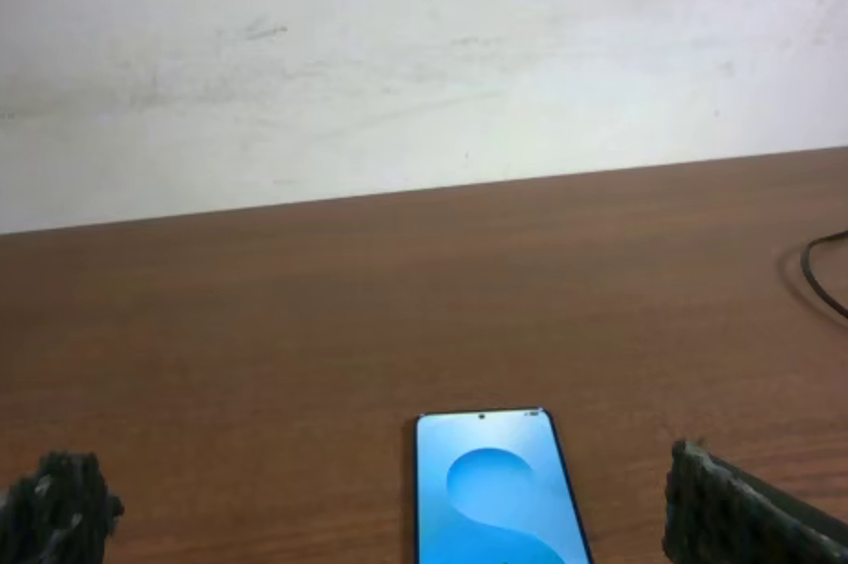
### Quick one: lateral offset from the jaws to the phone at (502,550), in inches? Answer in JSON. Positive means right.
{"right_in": 1.9}

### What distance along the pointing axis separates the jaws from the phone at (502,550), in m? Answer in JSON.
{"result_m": 0.109}

